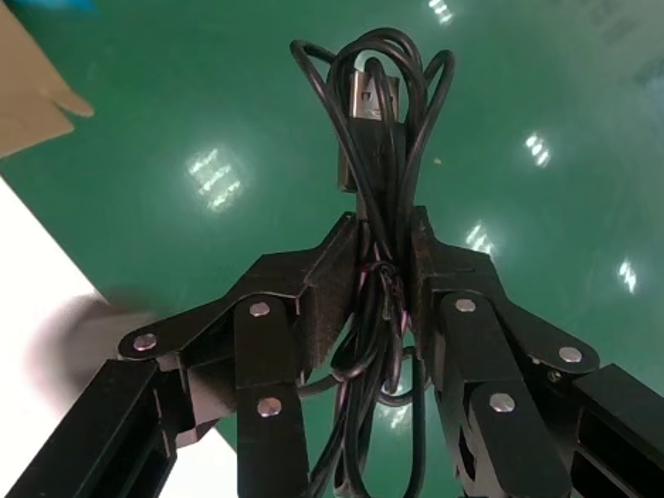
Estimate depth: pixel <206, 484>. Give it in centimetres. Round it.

49cm

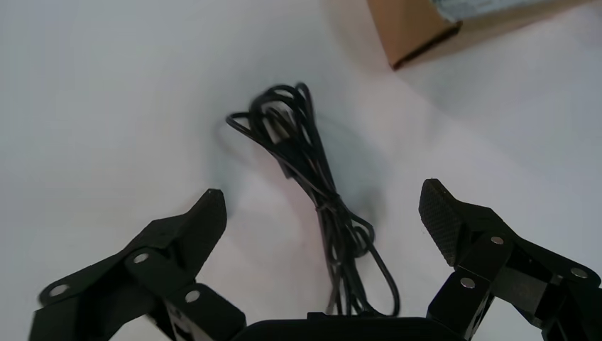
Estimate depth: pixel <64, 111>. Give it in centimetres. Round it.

15cm

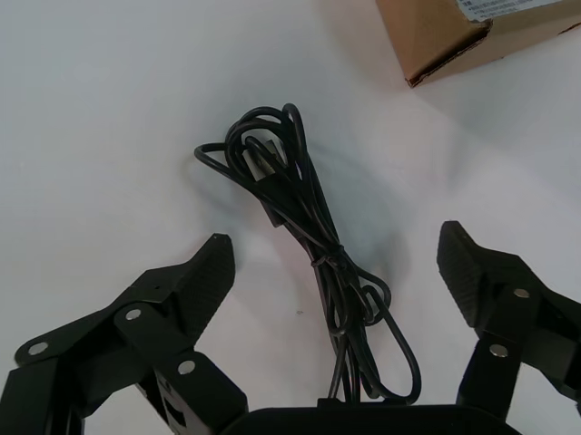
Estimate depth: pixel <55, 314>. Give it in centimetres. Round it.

16cm

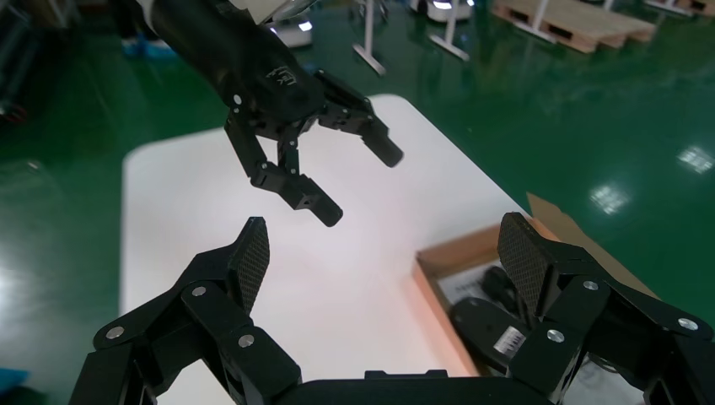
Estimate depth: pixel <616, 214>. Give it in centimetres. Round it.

155cm

